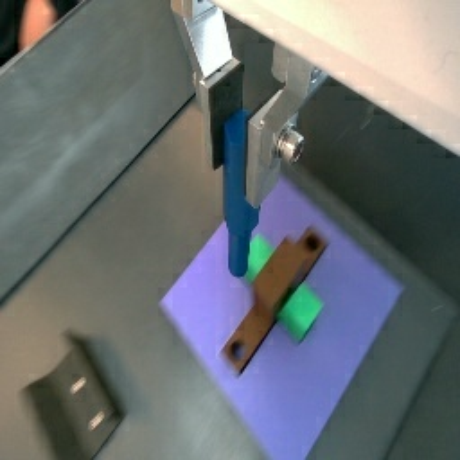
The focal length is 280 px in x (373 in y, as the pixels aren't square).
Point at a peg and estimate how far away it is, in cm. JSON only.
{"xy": [236, 209], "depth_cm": 15.5}
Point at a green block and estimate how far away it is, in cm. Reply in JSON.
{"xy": [304, 315], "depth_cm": 31.3}
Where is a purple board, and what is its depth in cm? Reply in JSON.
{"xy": [351, 297], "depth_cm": 36.6}
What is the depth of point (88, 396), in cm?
40.7
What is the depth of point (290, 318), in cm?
32.6
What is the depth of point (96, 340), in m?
0.440
